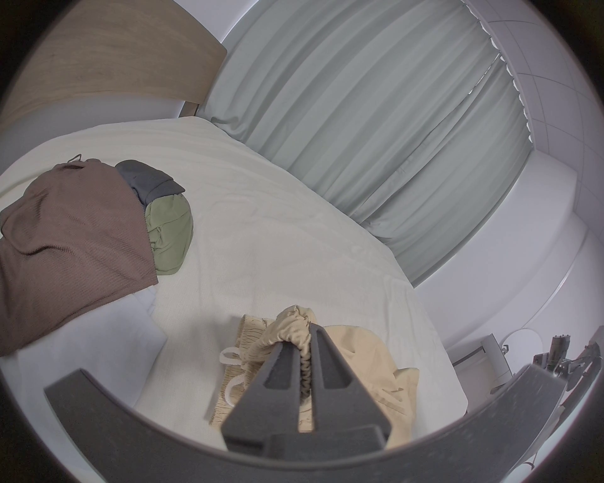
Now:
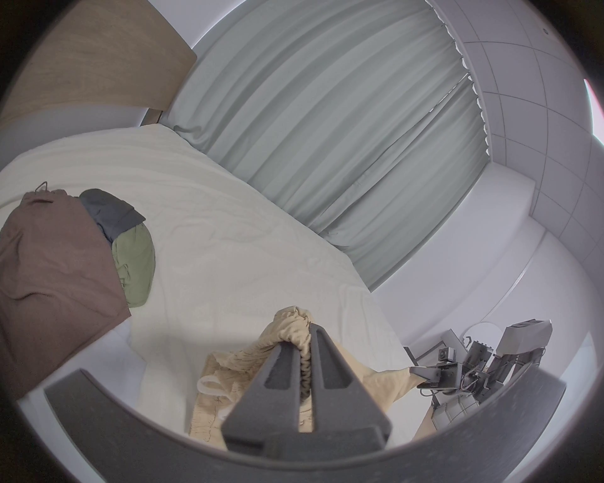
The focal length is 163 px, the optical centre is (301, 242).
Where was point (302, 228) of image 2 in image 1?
[343, 217]
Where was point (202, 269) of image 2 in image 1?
[242, 243]
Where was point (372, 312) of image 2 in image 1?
[416, 308]
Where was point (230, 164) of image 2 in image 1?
[268, 153]
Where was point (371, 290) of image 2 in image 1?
[414, 285]
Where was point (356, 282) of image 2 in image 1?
[399, 276]
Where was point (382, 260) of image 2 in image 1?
[426, 254]
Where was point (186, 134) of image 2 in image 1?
[224, 125]
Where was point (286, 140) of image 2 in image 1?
[324, 125]
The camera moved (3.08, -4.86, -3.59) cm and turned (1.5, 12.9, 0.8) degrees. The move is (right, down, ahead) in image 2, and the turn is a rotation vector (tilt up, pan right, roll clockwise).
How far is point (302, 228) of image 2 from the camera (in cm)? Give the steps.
Same point in image 1: (343, 217)
Lens distortion: small
With the camera's turn undone = (343, 217) rotated by (-1.5, -12.9, -0.8) degrees = (305, 222)
Parallax in y = 222 − 228 = -6 px, too small to triangulate
Depth by eye ≈ 122.0 cm
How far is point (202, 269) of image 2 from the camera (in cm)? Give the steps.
Same point in image 1: (242, 243)
Lens distortion: too large to triangulate
Depth by eye ≈ 33.6 cm
